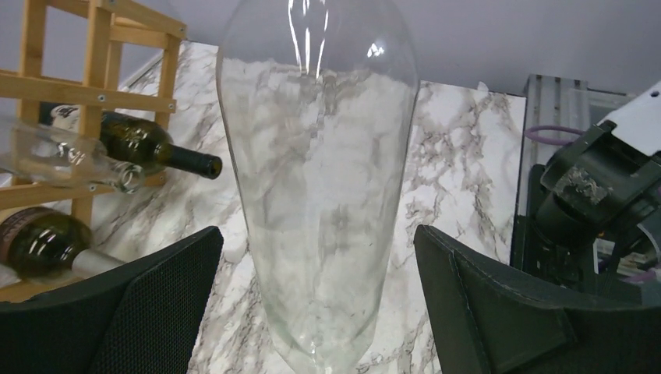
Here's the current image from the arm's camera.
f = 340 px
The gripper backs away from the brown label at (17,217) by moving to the right.
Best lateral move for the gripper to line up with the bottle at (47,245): left.
